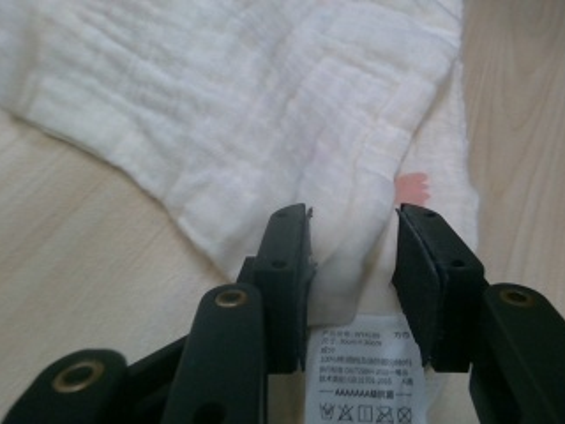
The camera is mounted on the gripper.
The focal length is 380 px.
**If you measured straight from the surface at (13, 37) to the white care label at (362, 375) with a ruler, what would you get (centimetres)? Just the number.**
17.0

**If you measured straight from the surface at (105, 16) to the surface at (419, 163) with a ruler, what would you get (centimetres)? Just the number.**
14.1

**If you measured straight from the surface at (302, 295) to the surface at (60, 211) with a ruler, what would you get (centimetres)? Just the number.**
8.2

**If you measured straight from the surface at (48, 110) to the surface at (2, 354) with a ruler, what would you get (centimetres)? Just the number.**
8.0

**What's the depth to the white care label at (362, 375) (centimetres)? Just the number.**
7.7

**Quick sanity check: the surface at (13, 37) more than 7 centimetres out from the camera?**
yes

**Of the surface at (48, 110) and the surface at (105, 16), which has the smaller depth?**
surface at (48, 110)

